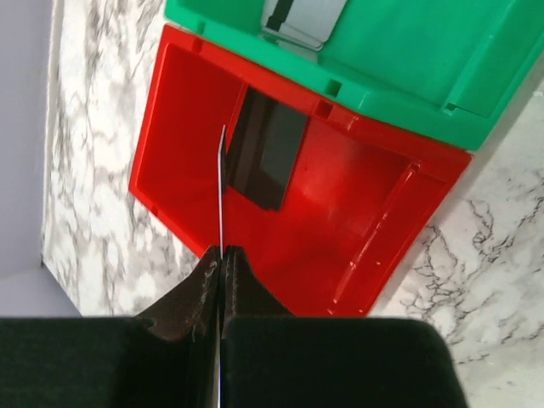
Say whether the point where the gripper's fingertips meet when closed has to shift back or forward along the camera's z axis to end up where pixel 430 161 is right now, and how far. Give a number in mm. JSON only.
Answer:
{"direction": "forward", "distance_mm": 26}

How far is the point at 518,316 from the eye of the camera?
204 millimetres

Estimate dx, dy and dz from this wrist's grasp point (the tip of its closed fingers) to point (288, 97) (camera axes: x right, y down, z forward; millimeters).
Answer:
(26, -71, 27)

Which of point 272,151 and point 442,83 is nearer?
point 442,83

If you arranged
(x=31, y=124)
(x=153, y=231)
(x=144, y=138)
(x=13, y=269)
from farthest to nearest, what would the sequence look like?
1. (x=13, y=269)
2. (x=31, y=124)
3. (x=153, y=231)
4. (x=144, y=138)

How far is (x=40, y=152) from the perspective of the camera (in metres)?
0.54

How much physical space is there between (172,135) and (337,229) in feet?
0.44

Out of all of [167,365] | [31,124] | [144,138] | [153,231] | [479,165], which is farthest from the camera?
[31,124]

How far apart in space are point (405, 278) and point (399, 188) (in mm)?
78

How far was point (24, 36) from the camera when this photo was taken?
44.4 centimetres

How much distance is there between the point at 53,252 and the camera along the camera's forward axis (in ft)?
1.84

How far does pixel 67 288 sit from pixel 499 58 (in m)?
0.60

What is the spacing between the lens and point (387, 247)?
20.2cm

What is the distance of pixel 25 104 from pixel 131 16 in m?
0.25

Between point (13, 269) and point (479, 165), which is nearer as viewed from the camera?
point (479, 165)

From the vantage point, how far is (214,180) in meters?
0.30

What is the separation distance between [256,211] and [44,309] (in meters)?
0.49

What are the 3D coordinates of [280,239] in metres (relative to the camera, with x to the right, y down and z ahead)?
(0.006, 0.026, 0.272)

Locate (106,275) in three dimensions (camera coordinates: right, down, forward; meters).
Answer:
(-0.218, 0.095, 0.469)

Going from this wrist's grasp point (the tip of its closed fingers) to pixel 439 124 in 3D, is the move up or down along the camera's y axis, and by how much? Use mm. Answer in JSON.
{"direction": "up", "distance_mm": 55}

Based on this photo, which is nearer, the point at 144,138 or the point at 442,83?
the point at 442,83

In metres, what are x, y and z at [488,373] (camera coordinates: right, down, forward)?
(0.123, 0.097, 0.216)

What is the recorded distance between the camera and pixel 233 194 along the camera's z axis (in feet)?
0.98

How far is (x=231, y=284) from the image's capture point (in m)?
0.10

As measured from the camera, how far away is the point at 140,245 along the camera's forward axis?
409 mm

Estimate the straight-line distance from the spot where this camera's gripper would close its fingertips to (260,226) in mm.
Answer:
129

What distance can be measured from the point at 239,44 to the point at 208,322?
0.500 feet
